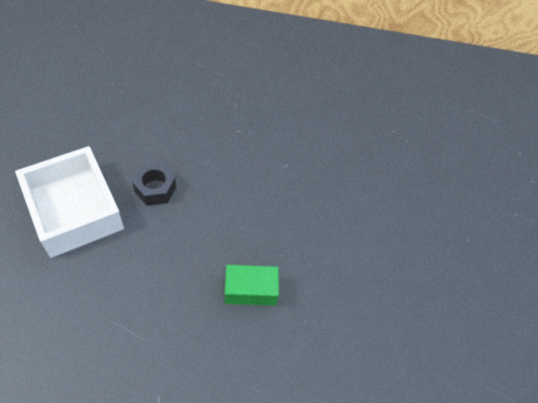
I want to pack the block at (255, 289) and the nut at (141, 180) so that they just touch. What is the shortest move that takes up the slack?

Approx. 8.7 cm.

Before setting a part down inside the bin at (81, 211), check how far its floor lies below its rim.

Approx. 2.4 cm.

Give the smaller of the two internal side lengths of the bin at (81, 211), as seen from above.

Approx. 5.3 cm.

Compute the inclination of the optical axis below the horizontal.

Approx. 57 deg.

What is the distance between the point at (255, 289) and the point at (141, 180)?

Approx. 14.2 cm.

